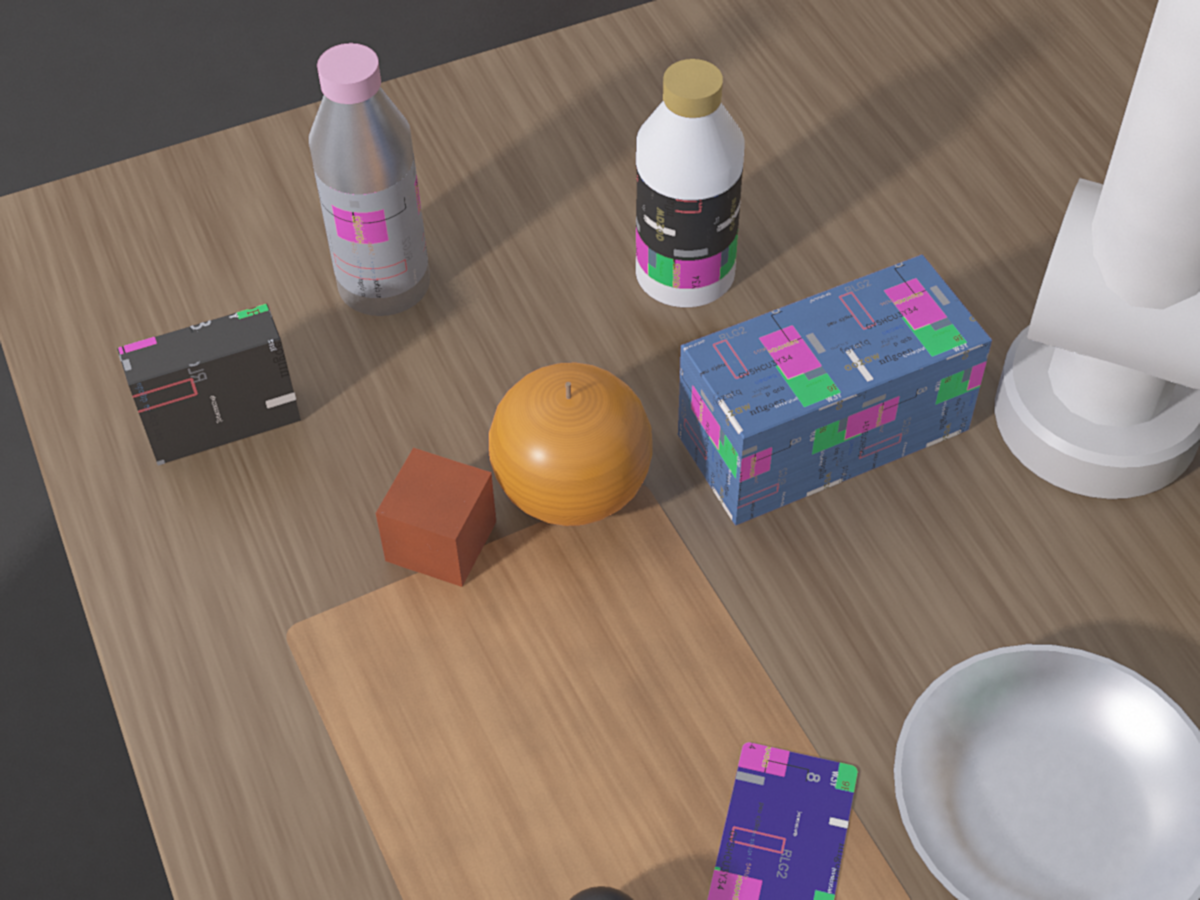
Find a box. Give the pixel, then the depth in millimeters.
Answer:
[829, 387], 839 millimeters

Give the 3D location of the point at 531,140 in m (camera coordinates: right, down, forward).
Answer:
(-0.042, -0.189, 1.053)

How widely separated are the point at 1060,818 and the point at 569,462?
0.278m

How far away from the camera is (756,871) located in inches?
30.25

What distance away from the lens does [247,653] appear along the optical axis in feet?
2.756

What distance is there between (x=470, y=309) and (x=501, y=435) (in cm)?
14.9

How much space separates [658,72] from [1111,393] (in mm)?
383

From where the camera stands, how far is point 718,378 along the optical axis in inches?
33.19

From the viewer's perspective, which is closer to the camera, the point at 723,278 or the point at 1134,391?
the point at 1134,391

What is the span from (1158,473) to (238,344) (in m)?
0.469

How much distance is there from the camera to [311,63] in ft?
6.683

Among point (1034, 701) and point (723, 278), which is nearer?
point (1034, 701)

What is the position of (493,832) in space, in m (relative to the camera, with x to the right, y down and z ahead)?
(-0.048, 0.173, 0.782)

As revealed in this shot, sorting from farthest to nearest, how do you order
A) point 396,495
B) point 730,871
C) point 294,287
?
1. point 294,287
2. point 396,495
3. point 730,871

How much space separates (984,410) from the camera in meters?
0.924

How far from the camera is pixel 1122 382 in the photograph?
0.846 meters

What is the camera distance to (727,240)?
0.941m

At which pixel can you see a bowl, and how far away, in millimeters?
(1051,780), 790 millimeters

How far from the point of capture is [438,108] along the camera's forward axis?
42.18 inches
